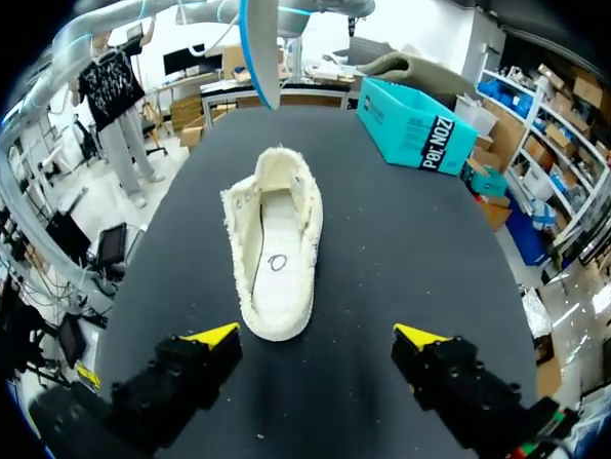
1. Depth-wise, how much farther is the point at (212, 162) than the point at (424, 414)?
28.7 centimetres
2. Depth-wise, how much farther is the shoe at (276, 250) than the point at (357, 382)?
9.3 centimetres
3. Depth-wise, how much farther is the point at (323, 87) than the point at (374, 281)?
89.2 centimetres
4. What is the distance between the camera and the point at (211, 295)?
24.0 centimetres
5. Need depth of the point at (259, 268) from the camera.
25.7 centimetres
